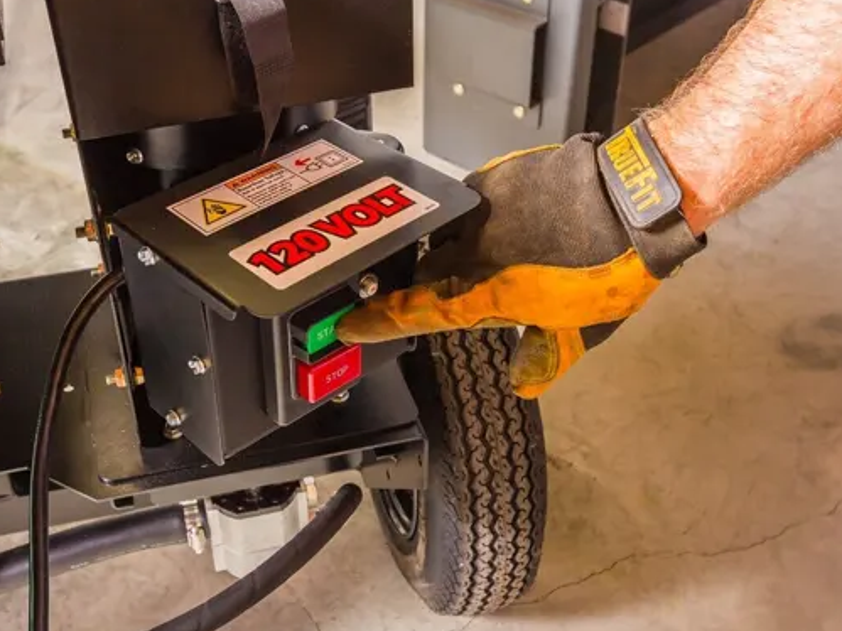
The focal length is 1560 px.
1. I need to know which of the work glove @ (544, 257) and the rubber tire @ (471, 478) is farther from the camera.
rubber tire
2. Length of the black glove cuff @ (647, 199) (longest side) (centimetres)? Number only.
9.0
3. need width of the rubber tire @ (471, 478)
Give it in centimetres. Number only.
12.7
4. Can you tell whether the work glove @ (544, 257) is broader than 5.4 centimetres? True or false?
True
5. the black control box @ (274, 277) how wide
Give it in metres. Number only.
0.162
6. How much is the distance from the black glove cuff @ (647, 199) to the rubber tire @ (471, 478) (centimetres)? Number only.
29.4
